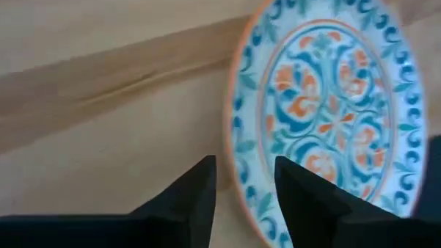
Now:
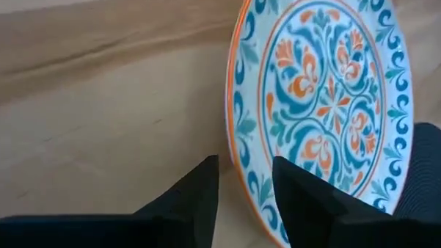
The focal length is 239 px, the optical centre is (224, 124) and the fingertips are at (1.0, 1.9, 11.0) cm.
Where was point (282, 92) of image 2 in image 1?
[282, 113]
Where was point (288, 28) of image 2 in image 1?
[287, 54]
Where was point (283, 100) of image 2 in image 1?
[283, 120]
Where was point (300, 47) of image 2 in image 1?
[300, 70]
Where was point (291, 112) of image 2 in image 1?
[292, 131]
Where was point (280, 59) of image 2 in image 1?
[279, 83]
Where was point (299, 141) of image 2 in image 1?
[300, 157]
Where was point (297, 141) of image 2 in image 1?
[298, 157]
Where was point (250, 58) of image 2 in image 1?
[249, 85]
